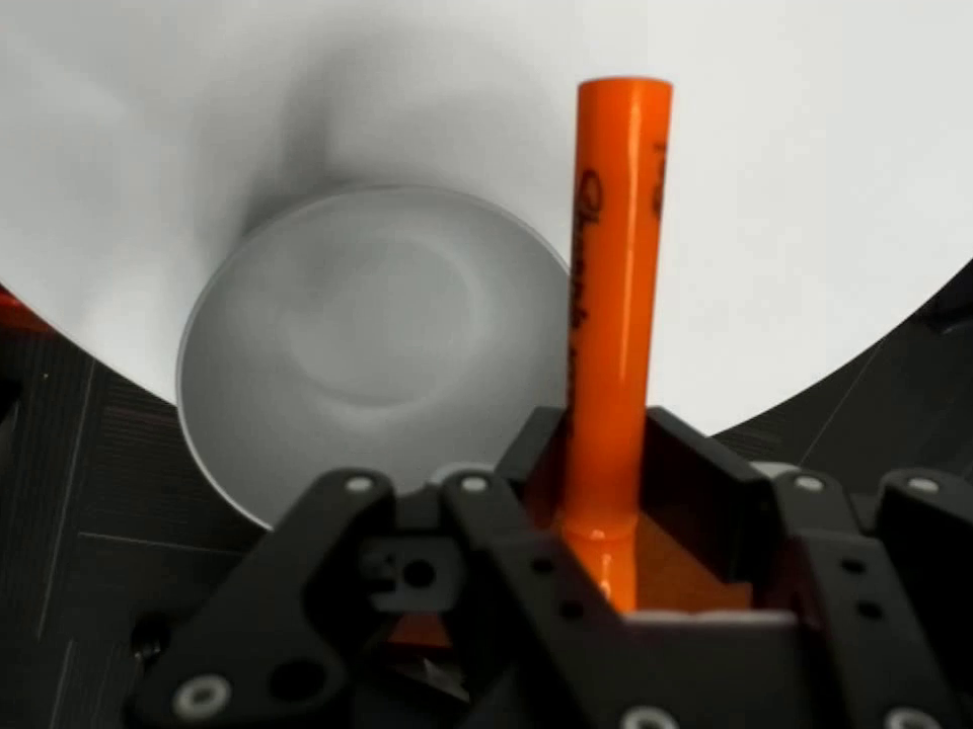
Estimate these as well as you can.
**Question:** Hey, which is nearer the camera, the bowl or the marker? Use a full sentence.
**Answer:** For the bowl versus the marker, closer to the camera is the marker.

